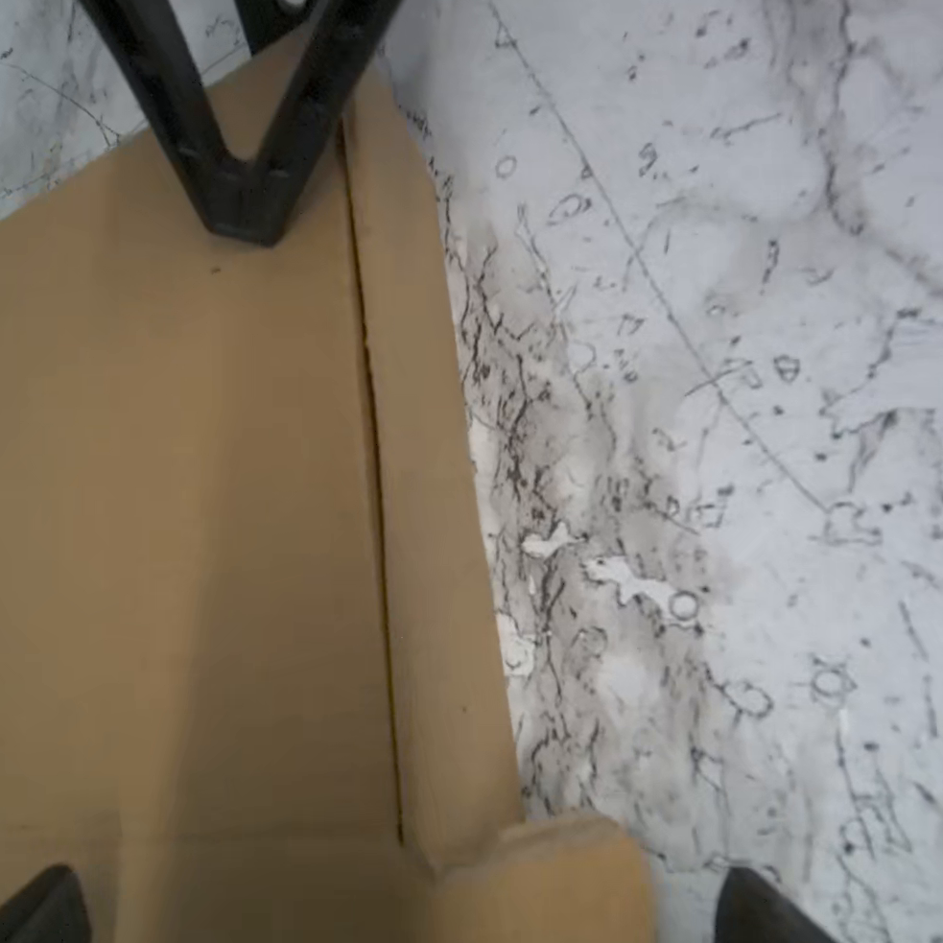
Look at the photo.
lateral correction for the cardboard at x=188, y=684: left
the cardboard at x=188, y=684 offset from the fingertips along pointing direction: 34 millimeters
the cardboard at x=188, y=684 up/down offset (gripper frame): 9 millimeters up
